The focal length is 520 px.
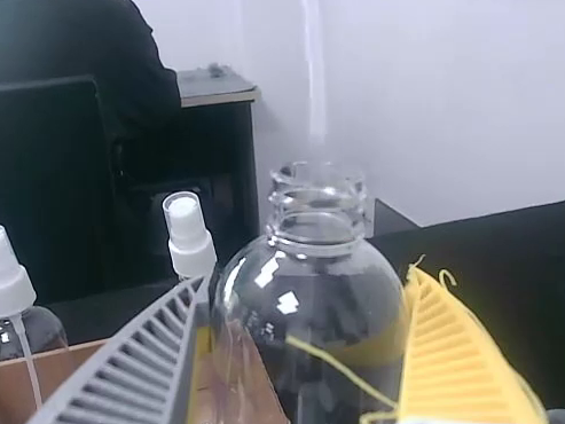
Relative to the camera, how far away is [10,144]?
0.60 meters

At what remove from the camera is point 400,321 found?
0.371 ft

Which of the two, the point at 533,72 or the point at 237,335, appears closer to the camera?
the point at 237,335

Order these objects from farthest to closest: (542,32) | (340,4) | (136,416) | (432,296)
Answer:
1. (340,4)
2. (542,32)
3. (432,296)
4. (136,416)

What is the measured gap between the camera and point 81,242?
2.151 ft

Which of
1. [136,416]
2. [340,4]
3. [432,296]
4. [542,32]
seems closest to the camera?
[136,416]

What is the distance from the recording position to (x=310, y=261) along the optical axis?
11.5 cm

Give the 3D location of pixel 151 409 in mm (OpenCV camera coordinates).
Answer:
(-22, 33, 89)

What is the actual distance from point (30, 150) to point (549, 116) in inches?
27.72

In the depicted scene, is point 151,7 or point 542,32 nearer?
point 542,32

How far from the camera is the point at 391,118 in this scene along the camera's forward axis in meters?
1.12

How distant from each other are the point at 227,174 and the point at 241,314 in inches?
52.51

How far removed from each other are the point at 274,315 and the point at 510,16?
32.20 inches

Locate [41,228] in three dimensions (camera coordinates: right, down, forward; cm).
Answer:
(-28.9, 2.0, 63.6)

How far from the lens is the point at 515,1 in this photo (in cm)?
76.6

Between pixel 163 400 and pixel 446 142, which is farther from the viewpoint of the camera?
pixel 446 142

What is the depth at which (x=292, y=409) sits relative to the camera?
0.11 m

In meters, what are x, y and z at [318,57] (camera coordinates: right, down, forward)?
(0.092, -0.398, 1.337)

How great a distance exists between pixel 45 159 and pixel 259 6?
3.025ft

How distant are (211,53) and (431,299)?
1453mm

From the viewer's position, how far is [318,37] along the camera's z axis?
131.6 cm

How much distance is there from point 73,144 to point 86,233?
0.11 meters

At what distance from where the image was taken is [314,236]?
11.7cm
